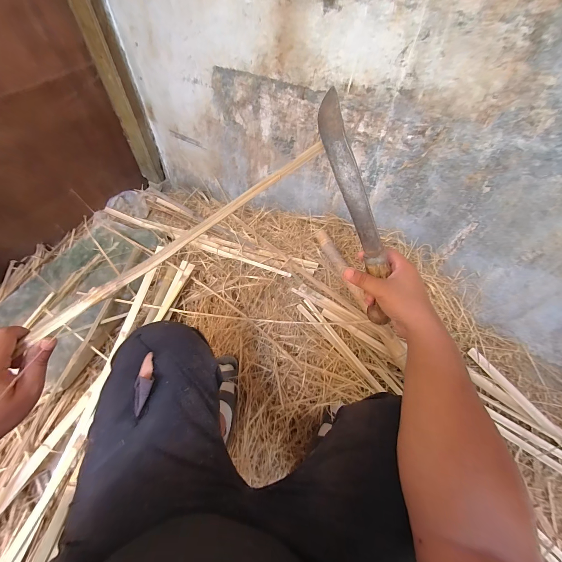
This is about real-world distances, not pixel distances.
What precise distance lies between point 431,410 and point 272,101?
2.667ft

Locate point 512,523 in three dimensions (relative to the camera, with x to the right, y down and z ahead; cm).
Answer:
(20.7, 21.6, 23.5)

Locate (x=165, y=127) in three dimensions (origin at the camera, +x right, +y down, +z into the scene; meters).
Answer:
(-0.460, -0.612, 1.054)

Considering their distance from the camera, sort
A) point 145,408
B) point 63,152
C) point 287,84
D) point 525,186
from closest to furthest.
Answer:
point 145,408
point 525,186
point 287,84
point 63,152

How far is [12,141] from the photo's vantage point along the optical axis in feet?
2.732

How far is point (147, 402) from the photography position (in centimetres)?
36.6

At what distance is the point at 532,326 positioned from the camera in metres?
0.806

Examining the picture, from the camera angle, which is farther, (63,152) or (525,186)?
(63,152)

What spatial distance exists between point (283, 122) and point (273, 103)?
0.054 m

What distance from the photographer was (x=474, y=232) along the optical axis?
0.706 m

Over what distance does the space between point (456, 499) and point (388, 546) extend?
110 millimetres

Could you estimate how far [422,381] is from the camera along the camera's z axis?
320 millimetres

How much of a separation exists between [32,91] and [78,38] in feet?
0.739

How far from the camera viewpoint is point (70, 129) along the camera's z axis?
936mm

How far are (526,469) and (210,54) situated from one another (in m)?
1.408

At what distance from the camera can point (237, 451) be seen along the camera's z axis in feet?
2.272

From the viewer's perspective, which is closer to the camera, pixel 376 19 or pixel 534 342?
pixel 376 19

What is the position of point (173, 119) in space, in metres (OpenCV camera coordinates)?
(-0.407, -0.612, 0.997)

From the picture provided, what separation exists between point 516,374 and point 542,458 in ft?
0.727

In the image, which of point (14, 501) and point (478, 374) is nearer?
point (14, 501)

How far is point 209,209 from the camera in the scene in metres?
1.155

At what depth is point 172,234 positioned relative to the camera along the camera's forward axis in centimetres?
105.3

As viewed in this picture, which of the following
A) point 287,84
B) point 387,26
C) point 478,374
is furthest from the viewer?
point 478,374
